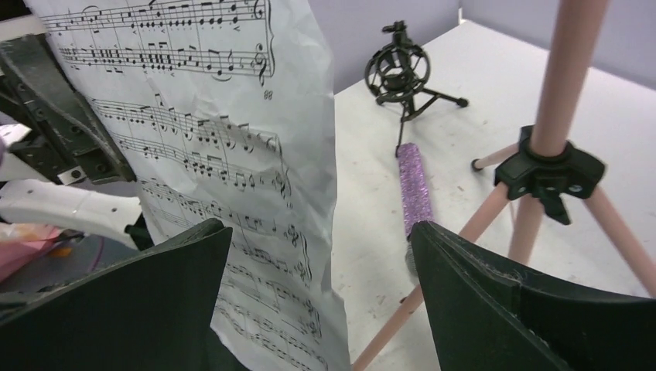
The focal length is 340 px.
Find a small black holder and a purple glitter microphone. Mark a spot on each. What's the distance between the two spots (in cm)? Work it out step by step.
Small black holder: pixel (543, 177), depth ≈ 21.2 cm
Purple glitter microphone: pixel (415, 197), depth ≈ 49.7 cm
Difference across the image ≈ 2.4 cm
Depth difference = 49.7 - 21.2 = 28.5 cm
Distance = √(difference across the image² + depth difference²) = √(2.4² + 28.5²) = 28.6 cm
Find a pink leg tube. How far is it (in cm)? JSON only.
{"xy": [495, 202], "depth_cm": 23.5}
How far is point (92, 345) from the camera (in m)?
0.063
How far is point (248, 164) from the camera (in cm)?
12.6
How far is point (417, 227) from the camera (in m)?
0.145
